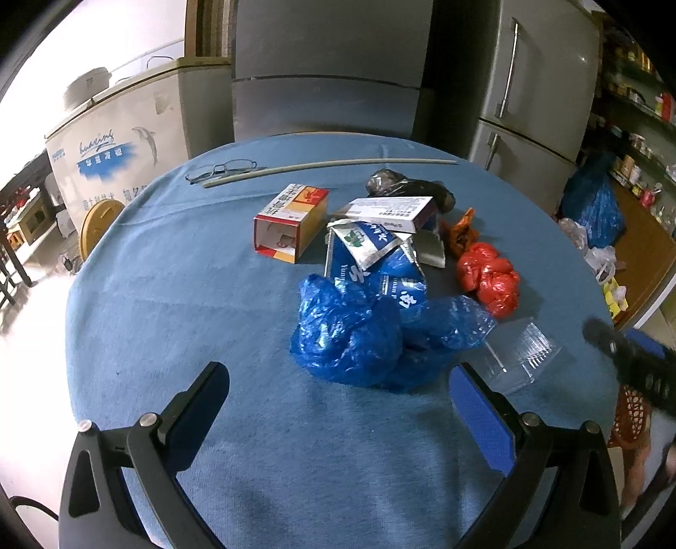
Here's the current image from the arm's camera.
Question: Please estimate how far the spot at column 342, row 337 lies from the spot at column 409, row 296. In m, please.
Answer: Straight line: 0.091 m.

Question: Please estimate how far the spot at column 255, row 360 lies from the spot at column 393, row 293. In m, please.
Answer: Straight line: 0.122 m.

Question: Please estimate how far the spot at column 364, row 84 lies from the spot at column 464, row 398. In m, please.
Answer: Straight line: 0.791 m.

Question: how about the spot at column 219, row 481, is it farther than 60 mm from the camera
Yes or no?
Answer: Yes.

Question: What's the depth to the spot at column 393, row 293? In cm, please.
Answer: 21.3 cm, roughly.

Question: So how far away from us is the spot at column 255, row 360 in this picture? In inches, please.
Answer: It's 7.1 in away.

